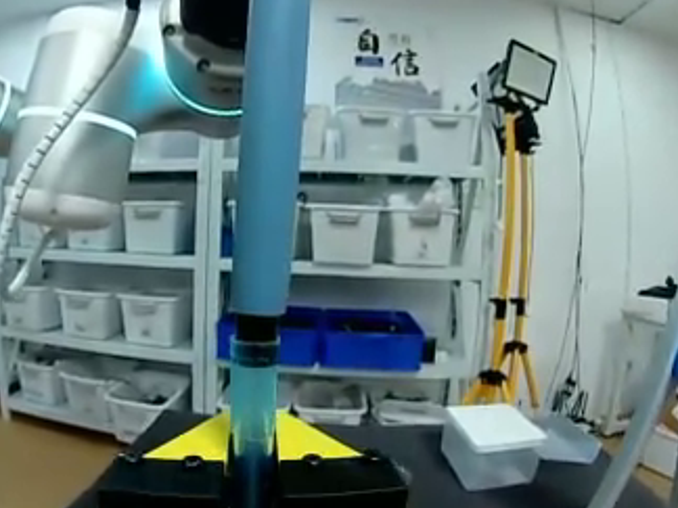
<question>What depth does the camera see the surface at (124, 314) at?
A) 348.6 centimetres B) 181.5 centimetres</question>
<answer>B</answer>
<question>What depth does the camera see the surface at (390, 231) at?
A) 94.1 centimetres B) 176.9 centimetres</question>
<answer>B</answer>
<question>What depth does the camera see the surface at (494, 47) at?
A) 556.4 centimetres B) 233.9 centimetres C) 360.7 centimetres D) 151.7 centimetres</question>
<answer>B</answer>
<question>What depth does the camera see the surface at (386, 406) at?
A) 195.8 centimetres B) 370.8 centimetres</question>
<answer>A</answer>
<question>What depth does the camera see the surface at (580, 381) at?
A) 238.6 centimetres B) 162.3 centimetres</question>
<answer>A</answer>
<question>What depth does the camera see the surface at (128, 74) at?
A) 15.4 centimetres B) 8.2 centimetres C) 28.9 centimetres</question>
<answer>C</answer>
